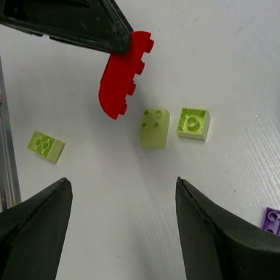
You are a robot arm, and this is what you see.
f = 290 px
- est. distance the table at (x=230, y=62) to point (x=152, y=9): 15.8 cm
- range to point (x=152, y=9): 44.2 cm
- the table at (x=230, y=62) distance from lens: 36.4 cm
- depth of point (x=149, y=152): 37.0 cm
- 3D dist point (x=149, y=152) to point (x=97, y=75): 15.8 cm
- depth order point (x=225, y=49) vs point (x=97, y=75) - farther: point (x=97, y=75)
